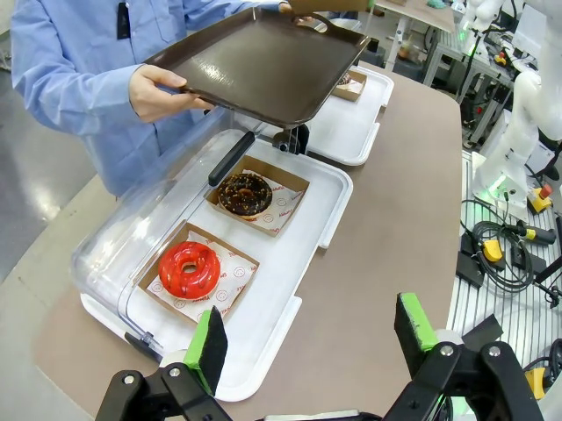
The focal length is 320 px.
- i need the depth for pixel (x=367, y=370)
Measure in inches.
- Roughly 16.5 in.
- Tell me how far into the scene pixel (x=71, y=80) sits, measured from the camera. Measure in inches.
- 15.1 in from the camera.
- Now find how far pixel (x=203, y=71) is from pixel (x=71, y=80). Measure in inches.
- Looks like 8.5 in.
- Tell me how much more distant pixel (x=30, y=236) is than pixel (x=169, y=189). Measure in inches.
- Pixel (x=30, y=236) is 39.2 in farther back.
